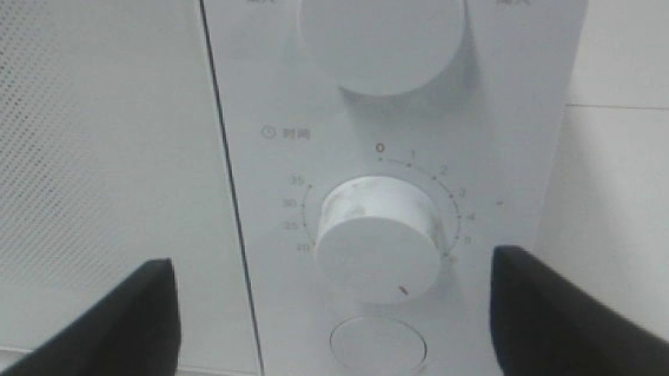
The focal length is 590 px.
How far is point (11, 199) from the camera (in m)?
0.206
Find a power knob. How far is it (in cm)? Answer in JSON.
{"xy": [382, 5], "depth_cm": 12.6}
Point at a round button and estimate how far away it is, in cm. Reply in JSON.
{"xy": [381, 345], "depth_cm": 22.1}
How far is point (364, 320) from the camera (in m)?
0.214
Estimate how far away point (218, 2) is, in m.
0.150
